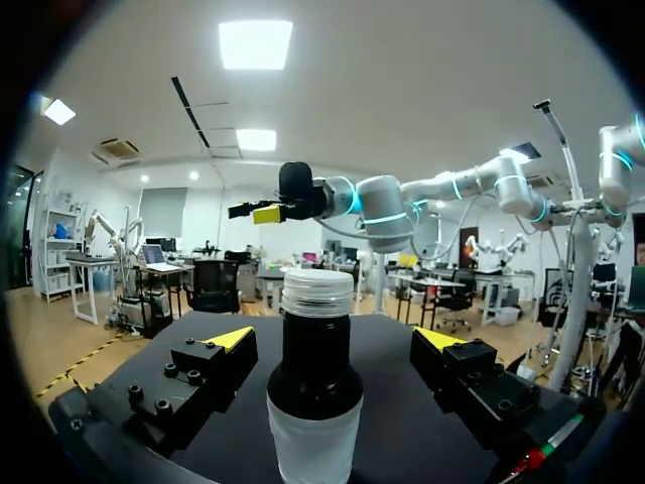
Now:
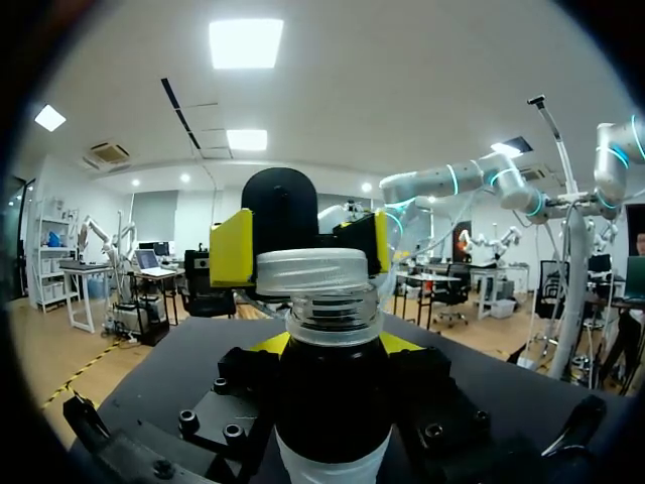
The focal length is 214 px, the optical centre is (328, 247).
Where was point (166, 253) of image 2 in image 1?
[173, 249]
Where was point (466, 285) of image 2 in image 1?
[470, 292]
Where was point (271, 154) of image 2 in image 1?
[280, 155]
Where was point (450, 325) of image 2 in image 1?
[453, 330]
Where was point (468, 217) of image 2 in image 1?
[474, 223]
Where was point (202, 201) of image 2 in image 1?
[210, 198]
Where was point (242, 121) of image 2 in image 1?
[251, 121]
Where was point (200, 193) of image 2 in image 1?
[208, 191]
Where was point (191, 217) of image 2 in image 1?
[199, 214]
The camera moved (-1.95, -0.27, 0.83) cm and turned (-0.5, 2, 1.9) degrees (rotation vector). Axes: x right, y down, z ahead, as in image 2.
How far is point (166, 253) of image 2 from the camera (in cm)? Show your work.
In image 1: (173, 249)
Lens distortion: too large to triangulate
Depth by eye ≈ 294.9 cm
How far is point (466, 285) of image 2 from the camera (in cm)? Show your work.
In image 1: (470, 292)
Lens distortion: too large to triangulate
Depth by eye ≈ 262.7 cm
